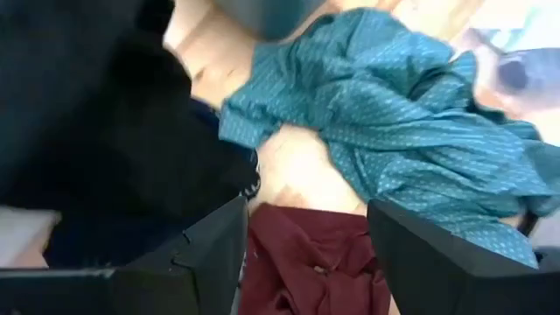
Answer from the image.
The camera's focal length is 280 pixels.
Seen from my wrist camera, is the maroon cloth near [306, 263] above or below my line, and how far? down 0.173 meters
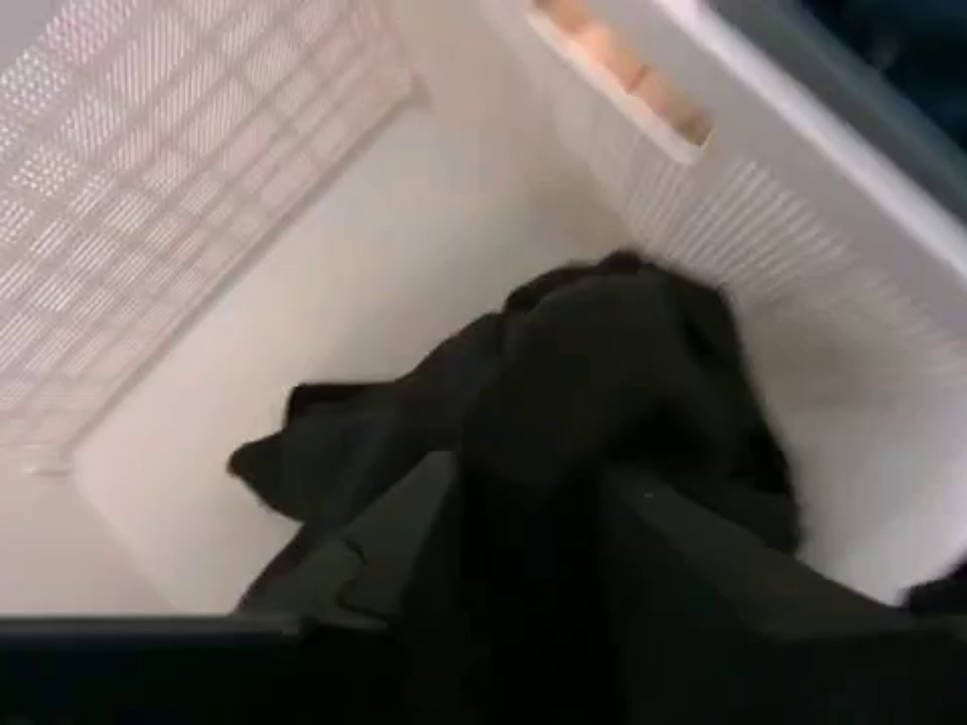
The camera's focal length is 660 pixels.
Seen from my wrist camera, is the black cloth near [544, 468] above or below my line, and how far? up 0.007 meters
